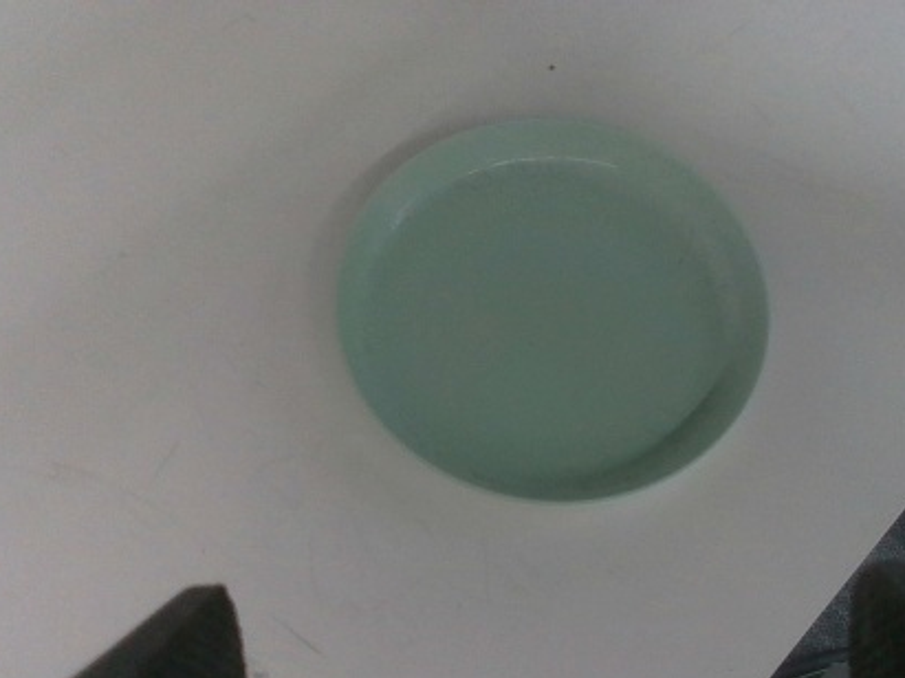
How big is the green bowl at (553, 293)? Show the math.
Actual span ≈ 18.5 cm
Edge pixels: (337, 309), (765, 309)
Span in pixels = 765 - 337 = 428 px
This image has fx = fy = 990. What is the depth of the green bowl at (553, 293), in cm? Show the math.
Distance from the camera = focal length · actual span / span in pixels = 990 · 18.5 / 428 = 42.8 cm
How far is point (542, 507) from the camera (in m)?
0.409
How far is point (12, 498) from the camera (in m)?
0.400
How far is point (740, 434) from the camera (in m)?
0.429
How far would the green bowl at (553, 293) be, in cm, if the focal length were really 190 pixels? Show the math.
Distance from the camera = focal length · actual span / span in pixels = 190 · 18.5 / 428 = 8.2 cm
